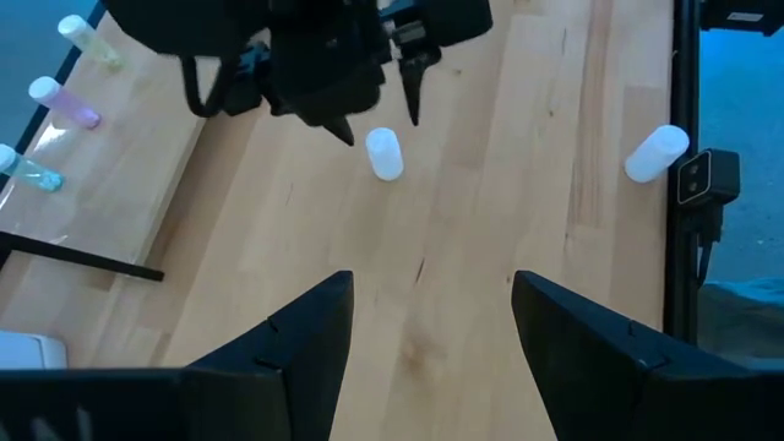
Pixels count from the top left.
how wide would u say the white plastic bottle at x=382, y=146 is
Approximately 3.2 centimetres.
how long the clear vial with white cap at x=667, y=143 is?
Approximately 6.4 centimetres.
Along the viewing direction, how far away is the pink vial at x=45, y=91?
Approximately 40.2 centimetres.
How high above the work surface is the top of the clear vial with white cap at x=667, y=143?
Approximately 6.2 centimetres.
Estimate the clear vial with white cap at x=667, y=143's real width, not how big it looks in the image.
Approximately 3.0 centimetres.
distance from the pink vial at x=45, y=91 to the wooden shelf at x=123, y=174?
Approximately 10.5 centimetres.
